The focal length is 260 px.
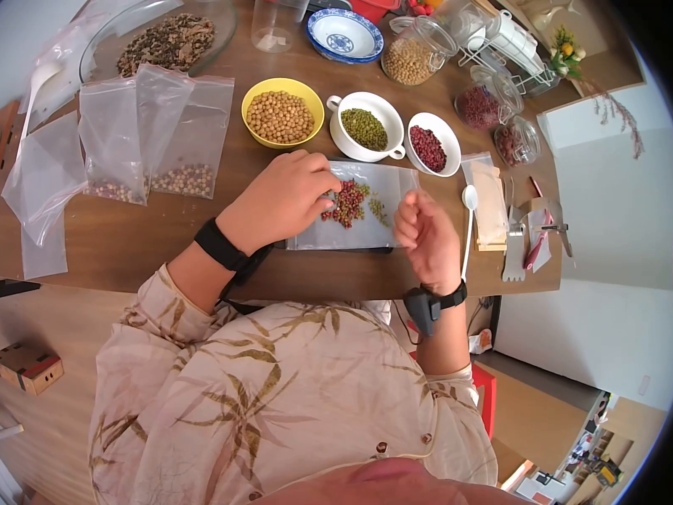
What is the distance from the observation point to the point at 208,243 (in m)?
0.25

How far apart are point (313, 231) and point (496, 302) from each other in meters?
1.59

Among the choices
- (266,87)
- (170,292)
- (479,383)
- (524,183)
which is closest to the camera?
(170,292)

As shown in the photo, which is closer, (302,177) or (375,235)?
(302,177)

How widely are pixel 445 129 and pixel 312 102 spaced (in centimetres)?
24.8

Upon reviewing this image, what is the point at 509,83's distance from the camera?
388mm

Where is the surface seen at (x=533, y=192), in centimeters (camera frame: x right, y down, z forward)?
(62.8, -18.9, 62.1)

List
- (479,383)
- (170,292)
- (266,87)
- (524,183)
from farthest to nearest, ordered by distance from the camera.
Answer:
(479,383), (524,183), (266,87), (170,292)

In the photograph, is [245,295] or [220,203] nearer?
[220,203]

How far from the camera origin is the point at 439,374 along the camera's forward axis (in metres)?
0.36

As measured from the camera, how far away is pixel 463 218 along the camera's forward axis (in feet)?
1.60

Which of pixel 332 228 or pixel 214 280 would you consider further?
pixel 332 228

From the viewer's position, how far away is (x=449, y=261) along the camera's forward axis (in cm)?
32.3

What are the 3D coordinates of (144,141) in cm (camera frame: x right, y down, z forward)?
(-24.5, -15.2, 24.7)

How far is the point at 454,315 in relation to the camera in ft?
1.13

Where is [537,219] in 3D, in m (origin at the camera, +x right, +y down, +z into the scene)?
(0.578, -0.099, 0.568)

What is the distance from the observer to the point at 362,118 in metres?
0.40

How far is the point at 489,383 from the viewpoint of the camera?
724 mm

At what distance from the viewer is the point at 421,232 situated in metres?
0.36

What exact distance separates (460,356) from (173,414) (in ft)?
1.30

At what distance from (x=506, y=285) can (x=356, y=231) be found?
448mm

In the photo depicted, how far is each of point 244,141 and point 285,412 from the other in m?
0.37

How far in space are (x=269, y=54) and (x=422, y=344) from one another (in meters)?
0.58
